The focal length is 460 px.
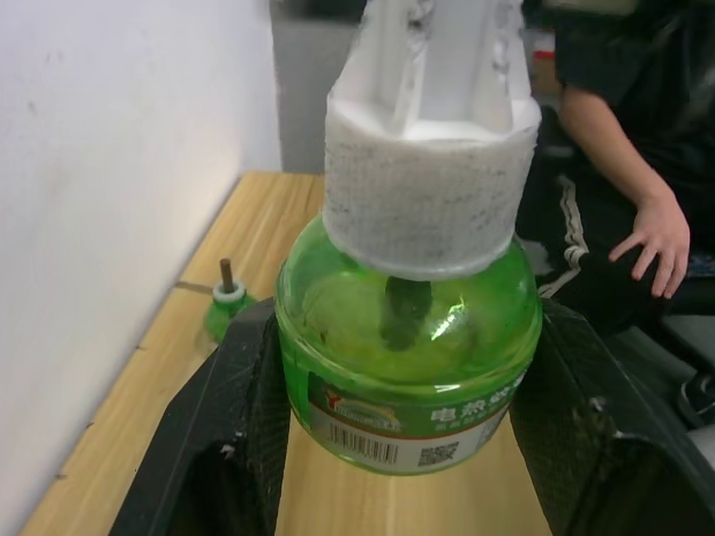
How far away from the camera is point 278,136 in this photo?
28.98 inches

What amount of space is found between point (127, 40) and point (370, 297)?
322 mm

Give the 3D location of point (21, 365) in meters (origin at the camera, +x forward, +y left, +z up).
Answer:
(0.236, 0.176, -0.051)

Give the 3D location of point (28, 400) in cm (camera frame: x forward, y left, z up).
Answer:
(24.3, 17.8, -7.2)

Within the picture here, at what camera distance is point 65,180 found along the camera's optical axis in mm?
254

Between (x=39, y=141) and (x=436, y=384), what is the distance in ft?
0.843

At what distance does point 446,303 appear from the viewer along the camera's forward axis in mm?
61

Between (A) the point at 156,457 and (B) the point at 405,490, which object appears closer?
(A) the point at 156,457

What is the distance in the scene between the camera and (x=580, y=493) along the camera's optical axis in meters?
0.061

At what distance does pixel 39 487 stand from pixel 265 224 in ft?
0.945

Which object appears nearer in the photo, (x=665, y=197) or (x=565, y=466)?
(x=565, y=466)

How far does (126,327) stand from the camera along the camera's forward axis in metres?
0.331

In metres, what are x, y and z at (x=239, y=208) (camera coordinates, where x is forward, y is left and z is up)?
(0.497, 0.129, 0.066)

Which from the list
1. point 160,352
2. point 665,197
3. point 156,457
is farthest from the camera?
point 665,197

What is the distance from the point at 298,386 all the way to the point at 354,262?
0.023m

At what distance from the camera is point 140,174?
0.332 meters

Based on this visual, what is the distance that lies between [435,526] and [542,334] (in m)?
0.212

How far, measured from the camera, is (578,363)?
2.56 inches

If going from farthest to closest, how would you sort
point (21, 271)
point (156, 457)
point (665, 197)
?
point (665, 197), point (21, 271), point (156, 457)

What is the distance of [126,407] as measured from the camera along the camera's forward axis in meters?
0.293

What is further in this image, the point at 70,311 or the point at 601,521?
the point at 70,311

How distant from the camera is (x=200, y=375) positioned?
0.067 meters

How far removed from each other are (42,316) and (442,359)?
10.28 inches
